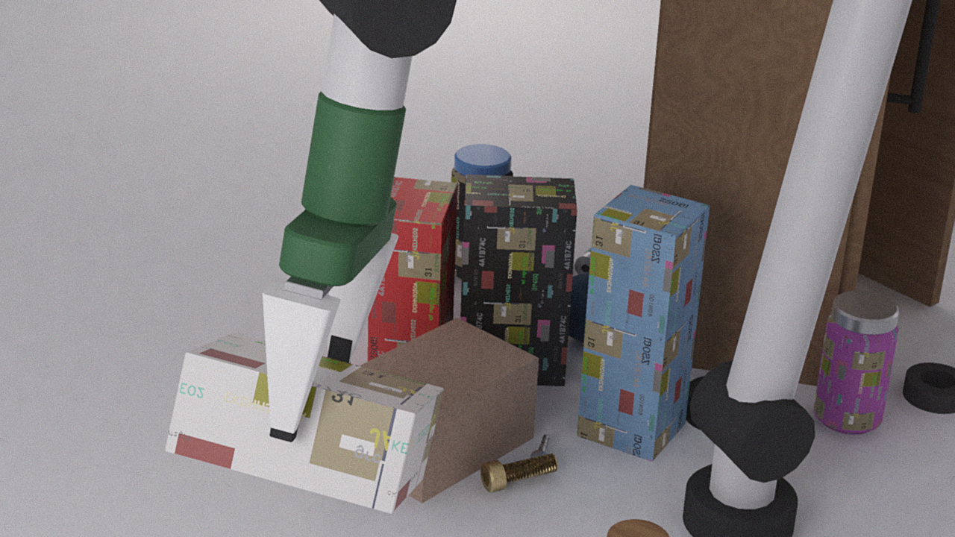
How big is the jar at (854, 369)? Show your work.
True size ≈ 12.4 cm
Edges: (843, 432), (869, 291)
Size in the image = √((869 − 843)² + (432 − 291)²) = 143 px
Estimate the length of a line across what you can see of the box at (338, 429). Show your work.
True size ≈ 17.1 cm
Edges: (178, 387), (428, 453)
Size in the image = √((428 − 178)² + (453 − 387)²) = 259 px
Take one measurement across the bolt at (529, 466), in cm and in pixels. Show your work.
True size ≈ 6.4 cm
Edges: (481, 479), (556, 460)
Size in the image = √((556 − 481)² + (479 − 460)²) = 77 px
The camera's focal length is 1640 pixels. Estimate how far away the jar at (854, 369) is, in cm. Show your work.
Distance = focal length × true size ÷ size in the image = 1640 × 12.4 ÷ 143 = 142.2 cm
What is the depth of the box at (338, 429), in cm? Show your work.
Distance = focal length × true size ÷ size in the image = 1640 × 17.1 ÷ 259 = 108.3 cm
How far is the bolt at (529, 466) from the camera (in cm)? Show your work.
Distance = focal length × true size ÷ size in the image = 1640 × 6.4 ÷ 77 = 136.3 cm
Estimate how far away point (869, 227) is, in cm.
166.6
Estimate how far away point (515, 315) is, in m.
1.448
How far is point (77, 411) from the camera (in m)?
1.418
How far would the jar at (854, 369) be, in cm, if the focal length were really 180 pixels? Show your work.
Distance = focal length × true size ÷ size in the image = 180 × 12.4 ÷ 143 = 15.6 cm
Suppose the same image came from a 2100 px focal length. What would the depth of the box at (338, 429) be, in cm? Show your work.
Distance = focal length × true size ÷ size in the image = 2100 × 17.1 ÷ 259 = 138.6 cm
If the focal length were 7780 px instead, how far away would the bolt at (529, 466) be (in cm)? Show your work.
Distance = focal length × true size ÷ size in the image = 7780 × 6.4 ÷ 77 = 646.6 cm
